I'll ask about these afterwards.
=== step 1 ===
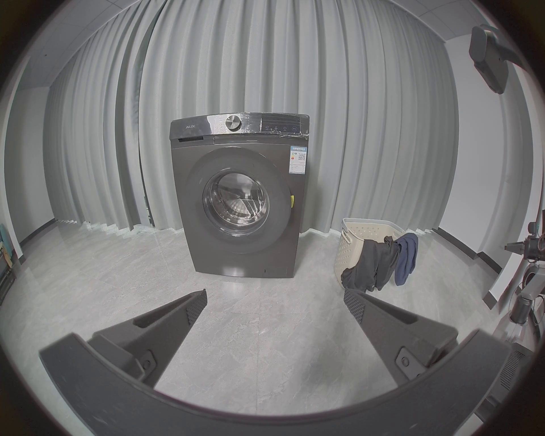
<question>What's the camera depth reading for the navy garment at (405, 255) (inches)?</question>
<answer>22.8 inches</answer>
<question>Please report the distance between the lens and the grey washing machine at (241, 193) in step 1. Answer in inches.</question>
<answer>26.4 inches</answer>
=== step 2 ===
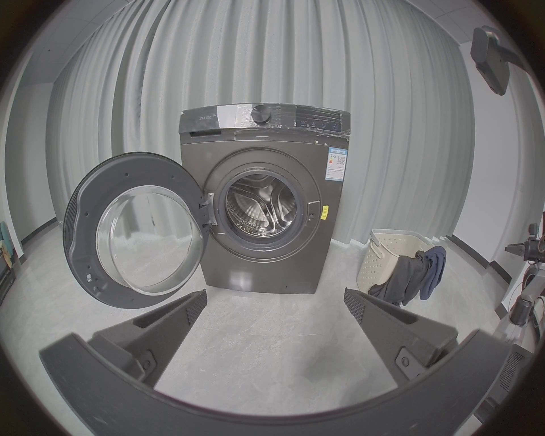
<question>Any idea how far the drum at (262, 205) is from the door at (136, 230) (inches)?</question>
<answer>55.1 inches</answer>
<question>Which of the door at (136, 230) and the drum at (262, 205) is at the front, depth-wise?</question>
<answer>the drum</answer>
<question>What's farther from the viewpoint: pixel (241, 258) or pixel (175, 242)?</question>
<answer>pixel (175, 242)</answer>
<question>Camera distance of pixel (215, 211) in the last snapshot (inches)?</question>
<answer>21.9 inches</answer>
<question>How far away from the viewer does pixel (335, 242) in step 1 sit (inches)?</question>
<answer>49.0 inches</answer>
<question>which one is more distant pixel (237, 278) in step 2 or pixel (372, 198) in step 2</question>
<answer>pixel (372, 198) in step 2</answer>
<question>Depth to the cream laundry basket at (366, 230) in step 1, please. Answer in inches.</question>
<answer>33.1 inches</answer>
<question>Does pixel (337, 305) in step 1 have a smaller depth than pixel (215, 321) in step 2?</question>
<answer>no</answer>
